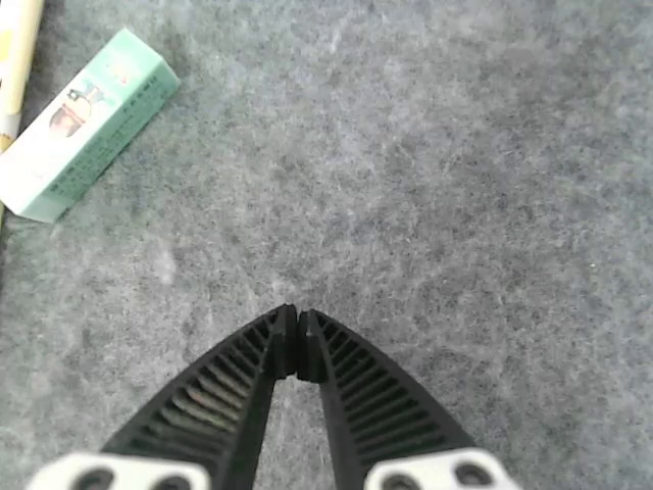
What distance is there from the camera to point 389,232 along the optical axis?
5.55 inches

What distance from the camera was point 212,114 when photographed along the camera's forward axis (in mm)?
144

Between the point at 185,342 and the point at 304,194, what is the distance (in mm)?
57

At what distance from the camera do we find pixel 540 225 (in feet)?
0.467

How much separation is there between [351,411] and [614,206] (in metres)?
0.109

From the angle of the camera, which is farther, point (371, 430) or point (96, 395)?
point (96, 395)

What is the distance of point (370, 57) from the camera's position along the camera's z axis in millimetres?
148

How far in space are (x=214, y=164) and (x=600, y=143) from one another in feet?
0.398

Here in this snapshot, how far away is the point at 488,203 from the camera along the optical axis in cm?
14.3

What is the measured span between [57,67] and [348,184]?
0.099 metres

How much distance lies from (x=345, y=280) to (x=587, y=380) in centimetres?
7.7

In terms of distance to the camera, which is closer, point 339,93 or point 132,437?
point 132,437

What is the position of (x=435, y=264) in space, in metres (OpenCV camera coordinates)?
(0.030, 0.006, 0.140)

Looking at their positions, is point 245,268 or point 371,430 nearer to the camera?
point 371,430

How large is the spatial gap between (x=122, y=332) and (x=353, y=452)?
3.40 inches

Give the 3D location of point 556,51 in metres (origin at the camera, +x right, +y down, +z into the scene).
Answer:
(0.071, -0.063, 0.149)

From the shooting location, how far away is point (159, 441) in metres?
0.080

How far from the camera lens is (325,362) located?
105 mm

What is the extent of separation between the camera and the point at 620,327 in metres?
0.139

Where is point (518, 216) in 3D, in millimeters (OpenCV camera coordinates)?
(56, -9, 143)

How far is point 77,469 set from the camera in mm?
70
